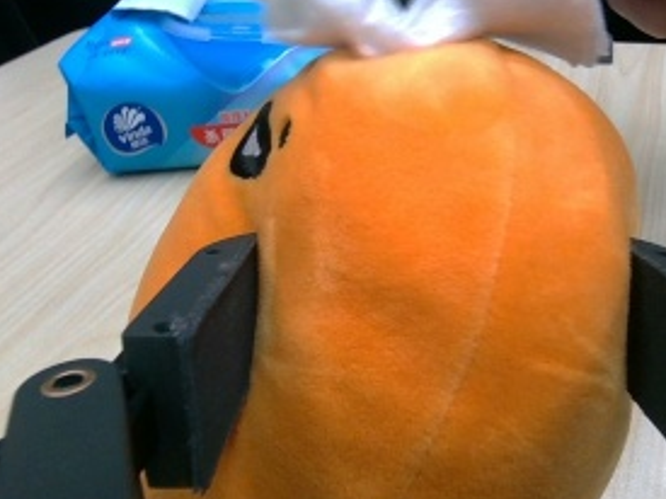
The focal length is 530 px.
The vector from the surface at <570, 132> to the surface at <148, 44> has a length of 25.8 centimeters.
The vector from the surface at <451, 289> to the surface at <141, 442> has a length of 4.3 centimeters.
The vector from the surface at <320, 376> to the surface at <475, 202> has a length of 3.3 centimeters.
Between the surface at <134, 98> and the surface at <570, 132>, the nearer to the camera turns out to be the surface at <570, 132>.
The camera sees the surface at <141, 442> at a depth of 6.6 centimeters.
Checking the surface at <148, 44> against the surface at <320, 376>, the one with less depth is the surface at <320, 376>.
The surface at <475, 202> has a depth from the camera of 7.3 centimeters.
